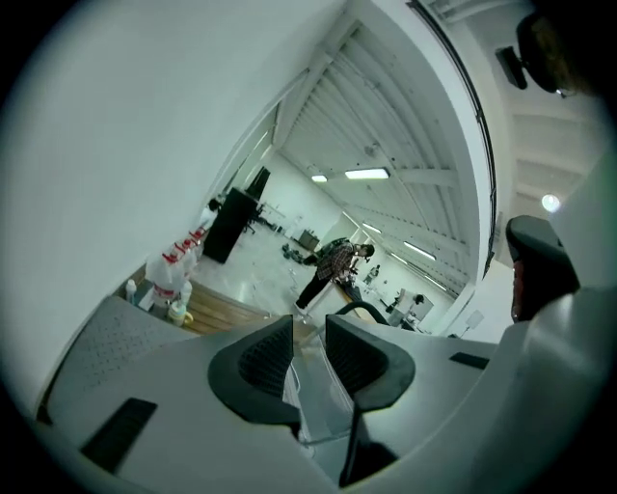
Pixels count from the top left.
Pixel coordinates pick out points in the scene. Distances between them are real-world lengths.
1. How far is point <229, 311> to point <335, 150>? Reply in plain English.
The distance separating point <229, 311> and point <335, 150> is roughly 353cm.
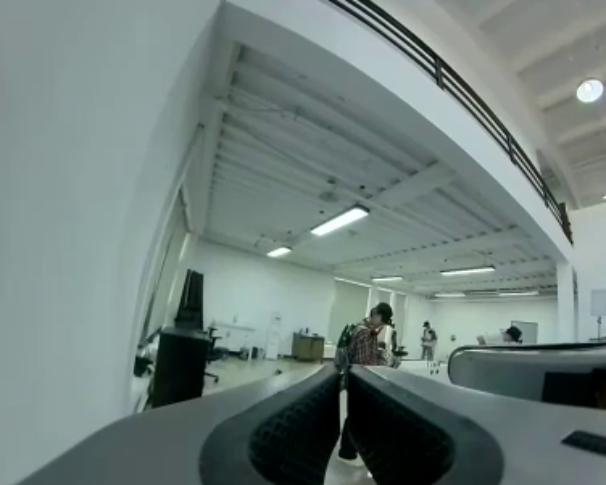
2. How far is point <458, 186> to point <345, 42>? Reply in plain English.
The distance separating point <458, 186> and point <345, 42> is roughly 182cm.
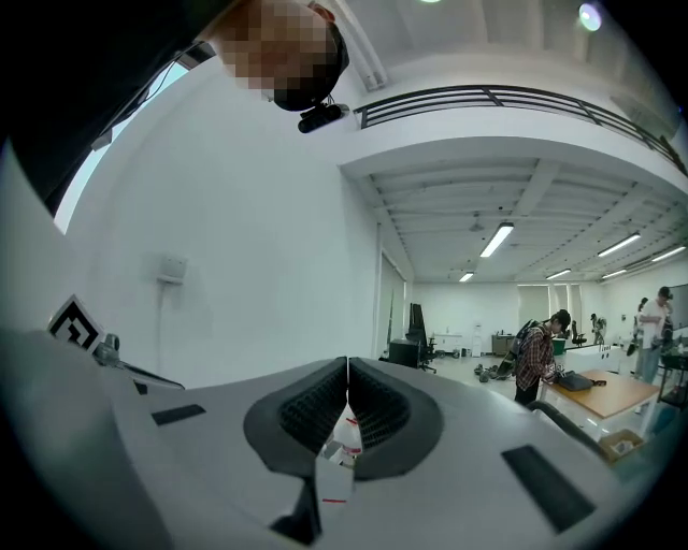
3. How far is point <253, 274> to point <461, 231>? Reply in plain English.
The distance separating point <253, 274> and point <461, 231> is roughly 303cm.
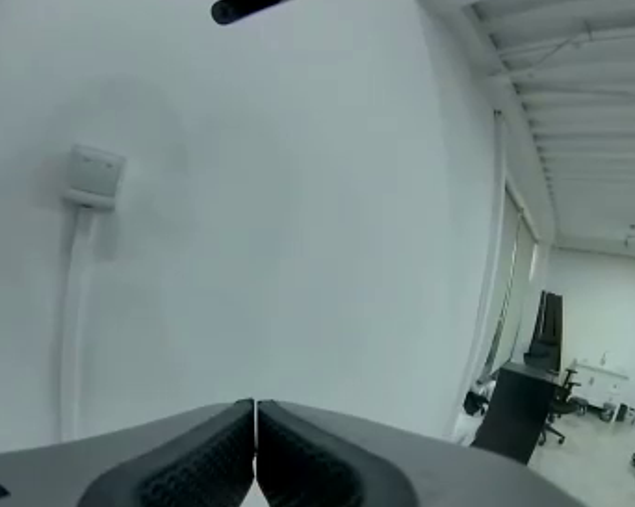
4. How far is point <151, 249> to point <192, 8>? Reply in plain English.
The distance separating point <151, 249> and point <192, 8> is roughly 47cm.
